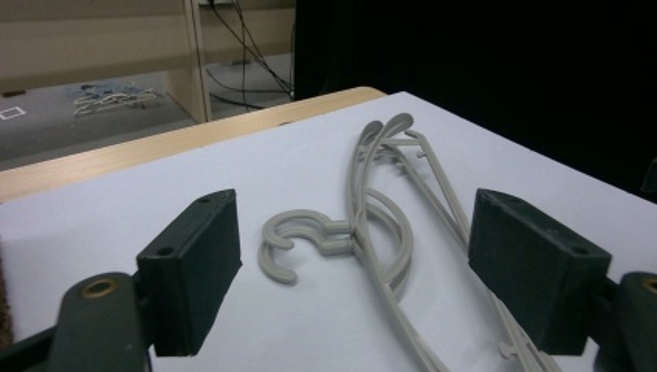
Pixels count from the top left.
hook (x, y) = (287, 233)
